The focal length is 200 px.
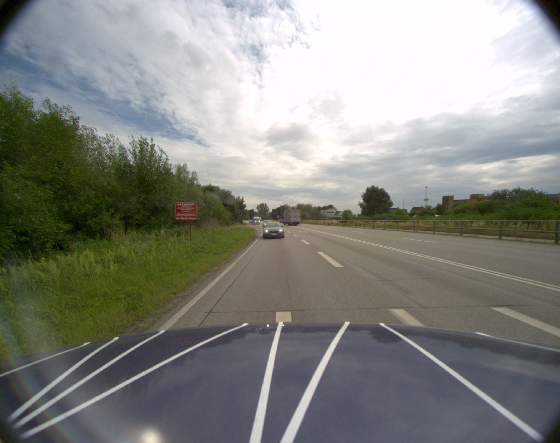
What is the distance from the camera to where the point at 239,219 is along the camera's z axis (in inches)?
2343

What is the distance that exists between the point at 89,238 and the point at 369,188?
236 feet

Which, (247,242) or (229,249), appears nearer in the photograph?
(229,249)

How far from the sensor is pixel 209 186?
1921 inches

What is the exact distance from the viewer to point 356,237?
16106 mm

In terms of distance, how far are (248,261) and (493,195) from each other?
206 ft

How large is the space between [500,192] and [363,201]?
3235cm

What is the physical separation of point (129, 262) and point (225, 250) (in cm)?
435

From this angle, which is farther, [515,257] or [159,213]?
[159,213]

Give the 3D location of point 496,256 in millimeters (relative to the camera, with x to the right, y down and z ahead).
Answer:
(8468, 1268, 7730)

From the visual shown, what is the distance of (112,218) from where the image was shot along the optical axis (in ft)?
39.9

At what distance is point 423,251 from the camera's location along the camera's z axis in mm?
9104

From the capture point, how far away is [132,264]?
5.98 m

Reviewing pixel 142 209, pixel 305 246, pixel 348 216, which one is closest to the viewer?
pixel 305 246

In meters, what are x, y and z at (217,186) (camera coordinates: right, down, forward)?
(-14.40, -8.35, 44.45)

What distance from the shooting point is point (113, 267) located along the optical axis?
20.1ft

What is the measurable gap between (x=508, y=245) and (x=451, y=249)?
3.73 meters

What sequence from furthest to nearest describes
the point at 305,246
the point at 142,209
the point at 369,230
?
the point at 369,230
the point at 142,209
the point at 305,246

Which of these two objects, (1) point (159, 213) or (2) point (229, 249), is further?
(1) point (159, 213)

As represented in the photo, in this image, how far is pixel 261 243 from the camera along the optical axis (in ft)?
47.5

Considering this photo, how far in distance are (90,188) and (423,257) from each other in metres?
17.2

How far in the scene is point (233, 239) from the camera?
15.3 metres

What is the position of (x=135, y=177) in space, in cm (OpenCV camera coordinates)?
(-988, -309, 1333)
